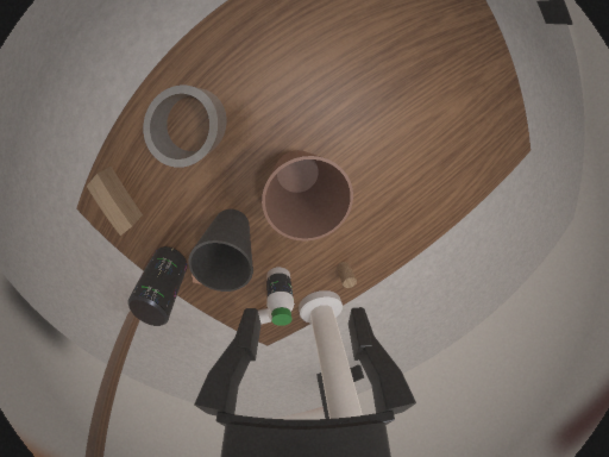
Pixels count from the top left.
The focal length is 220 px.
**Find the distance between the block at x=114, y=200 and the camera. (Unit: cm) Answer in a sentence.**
By my estimate, the block at x=114, y=200 is 23.2 centimetres from the camera.

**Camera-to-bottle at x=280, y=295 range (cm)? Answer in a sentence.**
From where the picture was taken, the bottle at x=280, y=295 is about 31.9 centimetres away.

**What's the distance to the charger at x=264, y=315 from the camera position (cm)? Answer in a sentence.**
By my estimate, the charger at x=264, y=315 is 40.5 centimetres from the camera.

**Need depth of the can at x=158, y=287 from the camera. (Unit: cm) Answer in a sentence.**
From the viewpoint of this photo, the can at x=158, y=287 is 25.0 centimetres away.

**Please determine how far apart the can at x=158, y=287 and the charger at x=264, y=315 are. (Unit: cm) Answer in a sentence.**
Taking depth into account, the can at x=158, y=287 and the charger at x=264, y=315 are 21.7 centimetres apart.

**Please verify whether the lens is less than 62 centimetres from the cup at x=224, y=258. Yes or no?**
Yes.

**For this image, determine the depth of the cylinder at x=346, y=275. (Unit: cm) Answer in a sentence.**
The depth of the cylinder at x=346, y=275 is 35.9 centimetres.

